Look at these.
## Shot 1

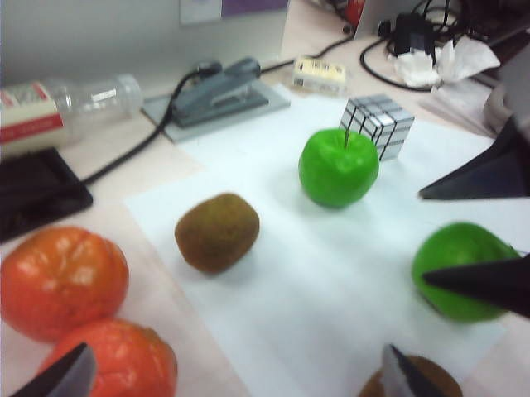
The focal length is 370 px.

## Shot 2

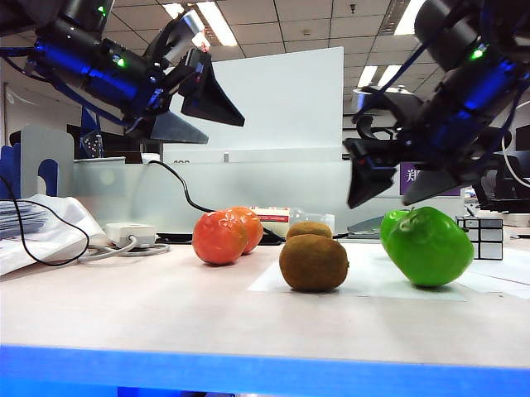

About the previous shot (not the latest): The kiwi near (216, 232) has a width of 68 millimeters.
